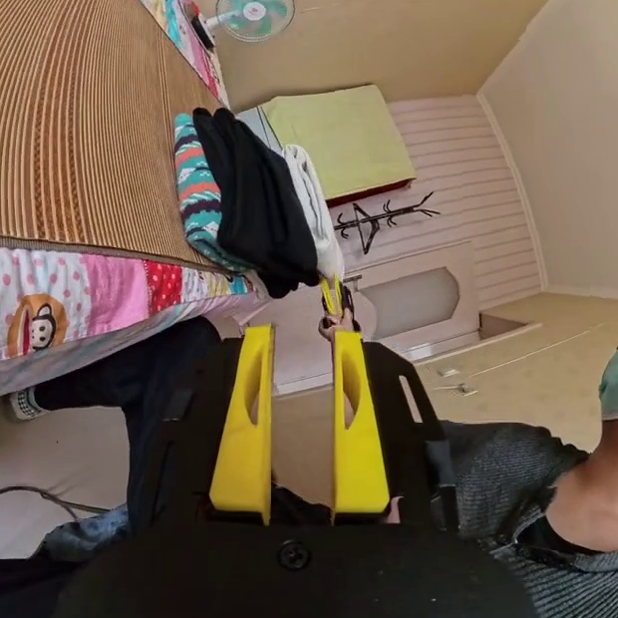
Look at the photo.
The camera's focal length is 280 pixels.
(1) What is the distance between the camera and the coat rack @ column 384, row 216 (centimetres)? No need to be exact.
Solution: That's 216 centimetres.
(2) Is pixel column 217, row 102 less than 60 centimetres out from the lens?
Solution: No.
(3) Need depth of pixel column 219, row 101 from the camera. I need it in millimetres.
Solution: 958 millimetres, roughly.
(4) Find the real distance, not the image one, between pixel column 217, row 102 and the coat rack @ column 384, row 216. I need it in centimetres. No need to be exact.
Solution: My estimate is 157 centimetres.
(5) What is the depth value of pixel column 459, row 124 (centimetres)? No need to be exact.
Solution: It's about 209 centimetres away.
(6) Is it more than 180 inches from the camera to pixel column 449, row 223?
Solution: No.
